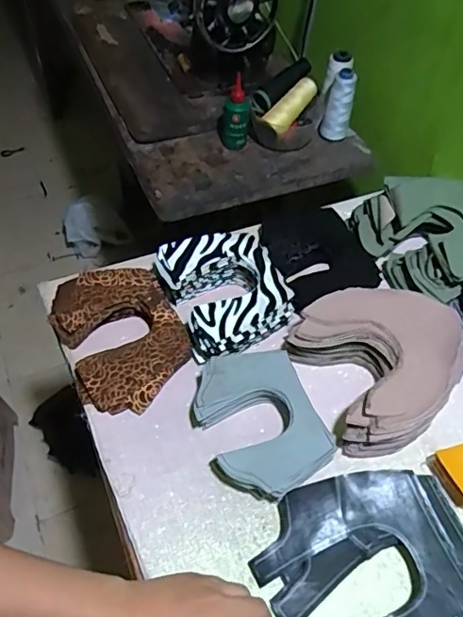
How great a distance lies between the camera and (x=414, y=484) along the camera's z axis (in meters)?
0.508

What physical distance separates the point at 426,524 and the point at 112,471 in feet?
1.024

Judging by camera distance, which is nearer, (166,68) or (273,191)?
(273,191)

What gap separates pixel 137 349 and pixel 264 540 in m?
0.246

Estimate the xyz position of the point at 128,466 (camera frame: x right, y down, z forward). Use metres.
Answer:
(-0.108, 0.166, 0.547)

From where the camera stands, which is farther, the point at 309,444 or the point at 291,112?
the point at 291,112

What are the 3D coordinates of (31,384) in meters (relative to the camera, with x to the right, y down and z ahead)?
(-0.529, 0.202, 1.385)

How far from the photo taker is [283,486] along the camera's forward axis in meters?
0.505

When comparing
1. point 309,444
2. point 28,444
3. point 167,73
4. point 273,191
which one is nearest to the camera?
point 309,444

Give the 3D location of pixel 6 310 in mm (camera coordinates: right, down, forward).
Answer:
(-648, 6, 1510)

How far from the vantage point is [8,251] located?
1.656 metres

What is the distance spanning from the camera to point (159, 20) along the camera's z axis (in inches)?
42.13

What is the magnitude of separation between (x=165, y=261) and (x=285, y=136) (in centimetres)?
34.2

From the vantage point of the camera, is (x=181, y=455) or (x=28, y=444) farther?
(x=28, y=444)

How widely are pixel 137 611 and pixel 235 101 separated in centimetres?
69.4

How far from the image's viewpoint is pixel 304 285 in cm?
67.8

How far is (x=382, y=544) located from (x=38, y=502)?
3.107ft

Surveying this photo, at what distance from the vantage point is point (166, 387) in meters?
0.605

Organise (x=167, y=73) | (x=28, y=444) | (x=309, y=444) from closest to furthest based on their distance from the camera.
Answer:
1. (x=309, y=444)
2. (x=167, y=73)
3. (x=28, y=444)

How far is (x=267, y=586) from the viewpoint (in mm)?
479

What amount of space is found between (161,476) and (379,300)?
315 millimetres

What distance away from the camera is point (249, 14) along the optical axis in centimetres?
83.6

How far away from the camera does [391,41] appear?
85.5 centimetres
